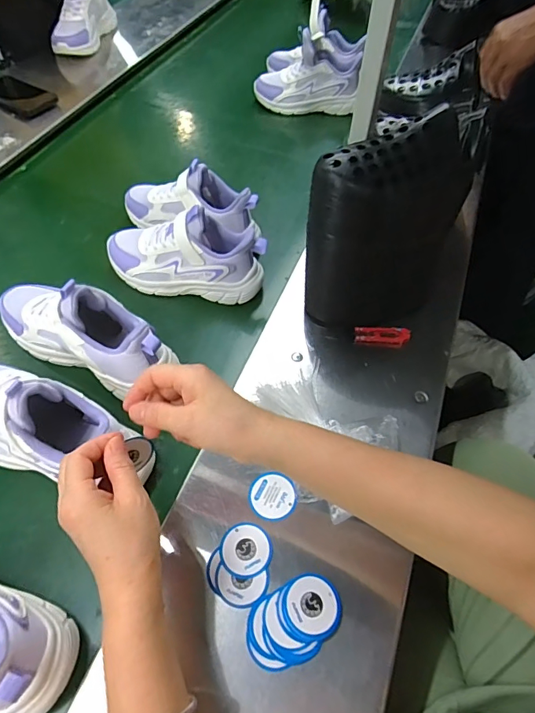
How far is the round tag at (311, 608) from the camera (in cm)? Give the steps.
Opposite edges: (310, 574), (310, 641)
True size across the line of sight ≈ 6.0 cm
Size in pixels = 641 - 574 = 67 px
Focal length ≈ 430 px
Distance from the camera = focal length × true size / size in pixels = 430 × 6.0 / 67 = 38.5 cm
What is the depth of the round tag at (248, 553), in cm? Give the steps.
Opposite edges: (245, 523), (245, 578)
True size across the line of sight ≈ 5.2 cm
Size in pixels = 578 - 523 = 55 px
Distance from the camera = focal length × true size / size in pixels = 430 × 5.2 / 55 = 40.7 cm
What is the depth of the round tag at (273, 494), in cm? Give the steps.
Opposite edges: (248, 496), (297, 496)
True size across the line of sight ≈ 5.0 cm
Size in pixels = 297 - 248 = 49 px
Distance from the camera = focal length × true size / size in pixels = 430 × 5.0 / 49 = 43.9 cm
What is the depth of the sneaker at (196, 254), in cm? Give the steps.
Opposite edges: (106, 245), (262, 265)
True size across the line of sight ≈ 21.9 cm
Size in pixels = √((262 - 106)² + (265 - 245)²) = 157 px
Distance from the camera = focal length × true size / size in pixels = 430 × 21.9 / 157 = 60.0 cm
